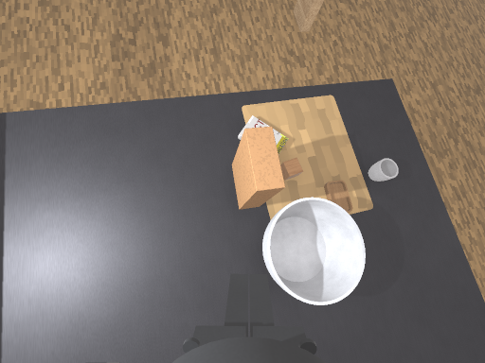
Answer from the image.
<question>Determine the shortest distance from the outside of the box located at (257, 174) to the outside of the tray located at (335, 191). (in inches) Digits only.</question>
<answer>5.9</answer>
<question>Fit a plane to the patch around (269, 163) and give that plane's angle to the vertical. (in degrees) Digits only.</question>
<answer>90</answer>
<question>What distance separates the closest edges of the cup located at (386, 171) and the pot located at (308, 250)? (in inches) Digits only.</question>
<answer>6.1</answer>
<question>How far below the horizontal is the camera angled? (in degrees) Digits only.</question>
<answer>72</answer>
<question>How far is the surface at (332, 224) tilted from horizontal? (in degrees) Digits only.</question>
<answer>78</answer>
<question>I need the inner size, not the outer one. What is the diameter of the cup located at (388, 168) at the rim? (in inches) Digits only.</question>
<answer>1.5</answer>
